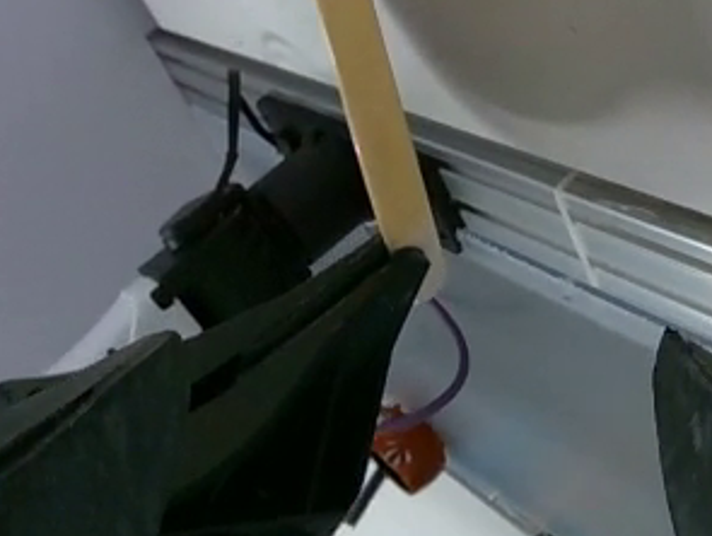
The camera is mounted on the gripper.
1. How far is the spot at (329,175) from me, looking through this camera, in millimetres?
About 580 mm.
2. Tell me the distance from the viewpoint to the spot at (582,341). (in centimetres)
About 52.2 cm.
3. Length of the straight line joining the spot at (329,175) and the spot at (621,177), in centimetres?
~23.8 cm
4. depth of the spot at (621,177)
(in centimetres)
Close to 37.8 cm.
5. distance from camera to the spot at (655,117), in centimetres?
That's 33.2 cm.
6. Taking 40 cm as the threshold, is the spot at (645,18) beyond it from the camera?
No.
